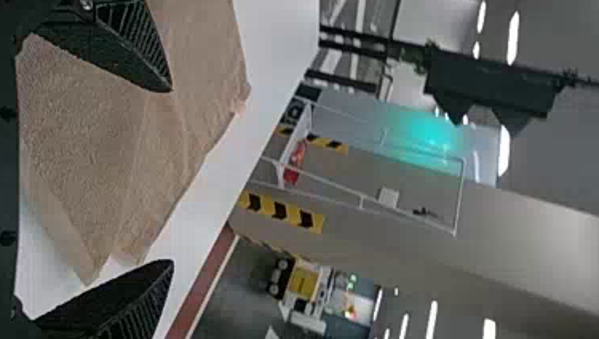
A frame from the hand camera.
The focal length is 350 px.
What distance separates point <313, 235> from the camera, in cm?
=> Approx. 243.0 cm.
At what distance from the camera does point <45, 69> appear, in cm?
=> Approx. 25.3 cm.
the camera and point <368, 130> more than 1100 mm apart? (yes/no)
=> Yes.
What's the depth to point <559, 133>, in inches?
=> Approx. 133.5 in.
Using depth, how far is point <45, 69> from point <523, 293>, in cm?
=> Approx. 247.0 cm.
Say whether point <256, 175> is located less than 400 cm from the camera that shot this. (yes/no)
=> Yes.
